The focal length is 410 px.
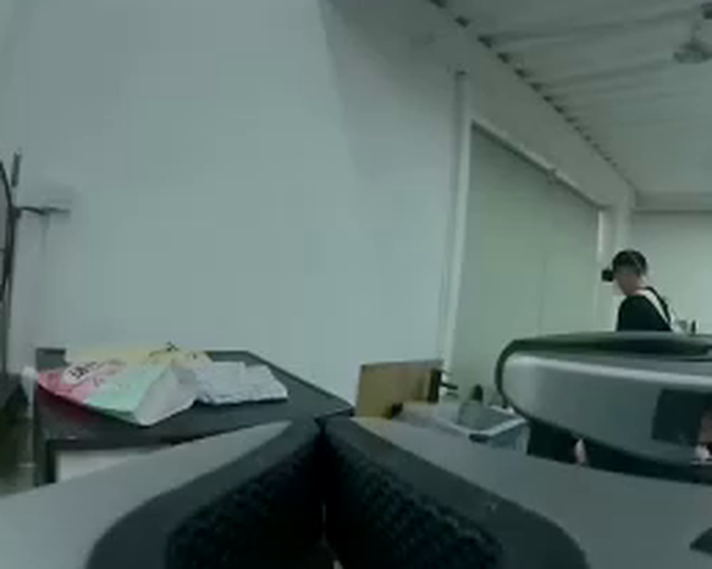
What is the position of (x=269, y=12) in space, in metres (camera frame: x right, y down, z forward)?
(-0.321, -1.047, 1.373)

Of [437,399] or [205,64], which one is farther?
[437,399]

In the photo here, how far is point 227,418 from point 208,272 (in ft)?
2.524

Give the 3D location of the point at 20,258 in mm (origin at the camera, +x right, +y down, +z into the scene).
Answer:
(-930, -48, 949)

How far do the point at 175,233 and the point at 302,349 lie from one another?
28.11 inches

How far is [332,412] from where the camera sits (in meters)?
0.833

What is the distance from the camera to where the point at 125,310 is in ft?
3.896

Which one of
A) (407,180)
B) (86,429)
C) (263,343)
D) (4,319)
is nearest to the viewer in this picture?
(86,429)

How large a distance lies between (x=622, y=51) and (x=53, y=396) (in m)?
3.058

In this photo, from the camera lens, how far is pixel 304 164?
1599 millimetres

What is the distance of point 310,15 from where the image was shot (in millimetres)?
1508

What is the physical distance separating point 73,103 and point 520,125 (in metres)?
2.882

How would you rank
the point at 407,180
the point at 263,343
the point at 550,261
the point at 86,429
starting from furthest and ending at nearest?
the point at 550,261
the point at 407,180
the point at 263,343
the point at 86,429

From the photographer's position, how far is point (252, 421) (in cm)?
72.2

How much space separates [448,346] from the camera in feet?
7.874

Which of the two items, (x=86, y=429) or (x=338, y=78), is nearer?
(x=86, y=429)

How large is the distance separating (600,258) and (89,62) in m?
5.670

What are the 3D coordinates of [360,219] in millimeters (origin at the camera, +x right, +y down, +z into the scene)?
(21, -289, 1849)

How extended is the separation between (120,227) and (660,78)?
10.630ft

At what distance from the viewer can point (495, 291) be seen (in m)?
3.074

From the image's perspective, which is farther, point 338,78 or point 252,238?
point 338,78

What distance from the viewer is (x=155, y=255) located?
123.5 cm

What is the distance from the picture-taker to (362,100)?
177.5 cm
